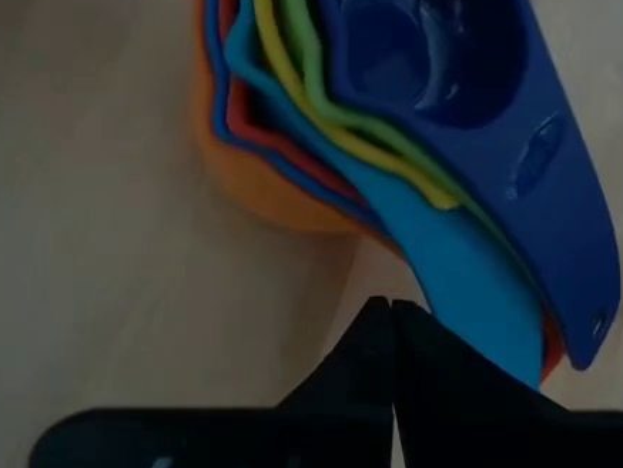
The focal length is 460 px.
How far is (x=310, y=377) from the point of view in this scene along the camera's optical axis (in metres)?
0.07

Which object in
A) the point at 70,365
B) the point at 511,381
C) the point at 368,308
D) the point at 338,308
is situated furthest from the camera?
the point at 338,308

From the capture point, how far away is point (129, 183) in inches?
5.49

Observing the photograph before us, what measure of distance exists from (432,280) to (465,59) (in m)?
0.05

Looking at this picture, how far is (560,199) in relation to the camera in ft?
0.35

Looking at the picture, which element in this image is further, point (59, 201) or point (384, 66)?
point (59, 201)

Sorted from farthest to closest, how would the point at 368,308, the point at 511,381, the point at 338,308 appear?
1. the point at 338,308
2. the point at 368,308
3. the point at 511,381

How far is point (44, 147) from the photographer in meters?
0.13

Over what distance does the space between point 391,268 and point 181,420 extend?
0.14 metres

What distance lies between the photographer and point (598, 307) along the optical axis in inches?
4.72

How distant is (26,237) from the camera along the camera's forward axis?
0.13 metres

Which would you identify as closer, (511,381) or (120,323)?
(511,381)

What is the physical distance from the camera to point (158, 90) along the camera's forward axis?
146 mm

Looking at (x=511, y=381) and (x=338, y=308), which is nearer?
(x=511, y=381)

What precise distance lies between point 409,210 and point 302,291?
0.06 m

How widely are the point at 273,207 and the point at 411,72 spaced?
0.205 ft

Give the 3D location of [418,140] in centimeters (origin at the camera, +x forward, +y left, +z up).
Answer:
(9.4, -2.2, 1.9)

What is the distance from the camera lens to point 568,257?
0.363 ft

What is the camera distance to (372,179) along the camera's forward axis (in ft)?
0.32

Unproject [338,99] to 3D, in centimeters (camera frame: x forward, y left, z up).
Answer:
(9.3, -0.6, 2.7)

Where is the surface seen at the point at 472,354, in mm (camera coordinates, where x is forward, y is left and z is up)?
(72, -26, -19)

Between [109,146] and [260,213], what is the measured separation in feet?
0.16

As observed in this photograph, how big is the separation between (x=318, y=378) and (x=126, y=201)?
0.10 metres
